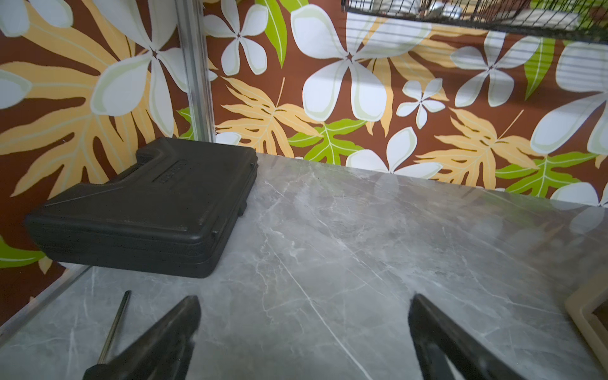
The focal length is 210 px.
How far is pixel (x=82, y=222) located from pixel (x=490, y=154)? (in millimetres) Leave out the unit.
716
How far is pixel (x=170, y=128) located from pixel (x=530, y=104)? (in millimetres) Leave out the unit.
734
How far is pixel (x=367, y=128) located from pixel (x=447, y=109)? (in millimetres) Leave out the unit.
167
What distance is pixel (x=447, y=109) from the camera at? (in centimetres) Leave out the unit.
45.8
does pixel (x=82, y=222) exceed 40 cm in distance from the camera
no
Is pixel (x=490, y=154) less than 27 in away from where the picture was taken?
yes
